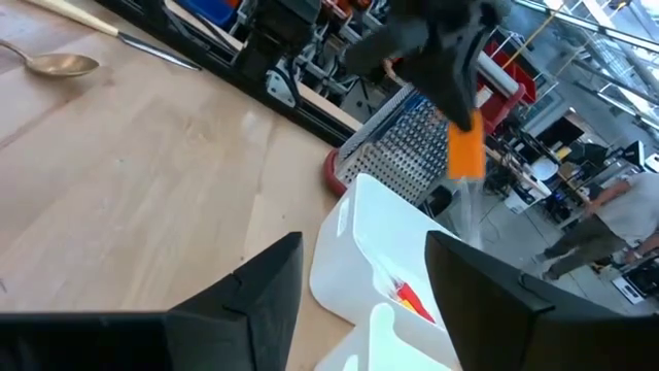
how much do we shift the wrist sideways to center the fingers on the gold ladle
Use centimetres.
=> Left by 26.6cm.
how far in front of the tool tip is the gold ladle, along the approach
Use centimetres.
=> 22.3cm.
